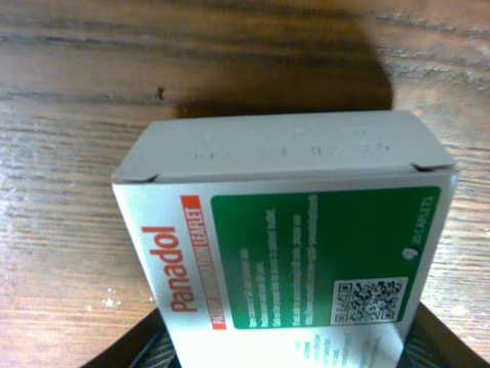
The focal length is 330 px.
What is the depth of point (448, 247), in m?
0.09
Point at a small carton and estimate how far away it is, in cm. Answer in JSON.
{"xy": [284, 208], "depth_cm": 5.2}
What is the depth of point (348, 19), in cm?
6.1
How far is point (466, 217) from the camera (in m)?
0.09
